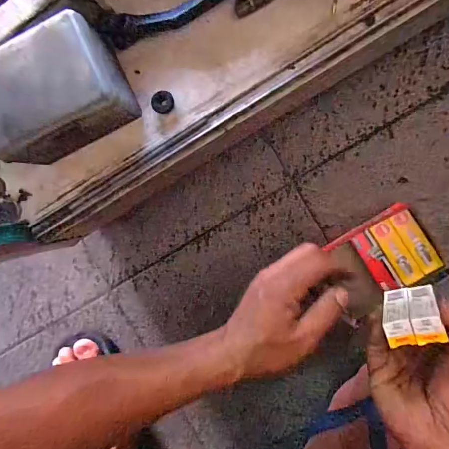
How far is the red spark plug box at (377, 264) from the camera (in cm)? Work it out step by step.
Edges: (358, 233), (392, 289)
Real size: about 8.2 cm
Size in the image = sqrt((392 - 358)^2 + (289 - 233)^2) = 66 px
Focal length: about 370 px
Depth = focal length * real size / size in the image = 370 * 8.2 / 66 = 46.0 cm
